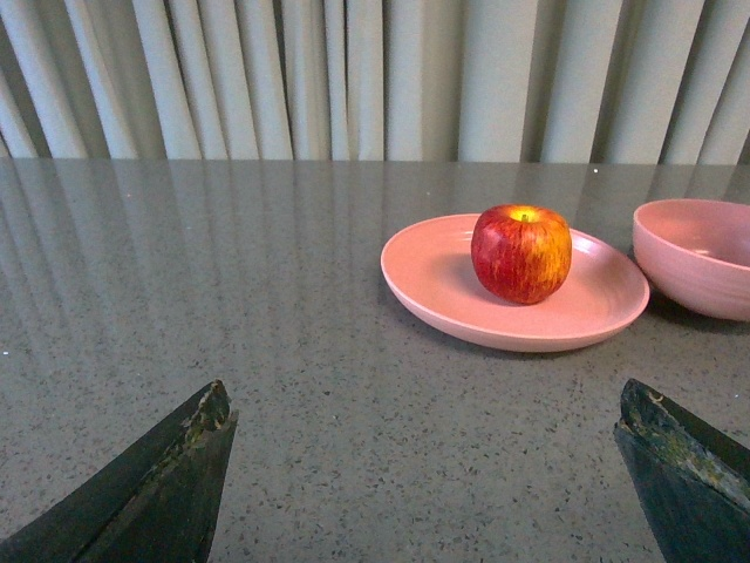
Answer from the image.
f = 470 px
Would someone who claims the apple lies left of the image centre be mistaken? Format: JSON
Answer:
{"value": "yes"}
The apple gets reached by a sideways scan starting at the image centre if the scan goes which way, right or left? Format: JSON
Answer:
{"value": "right"}
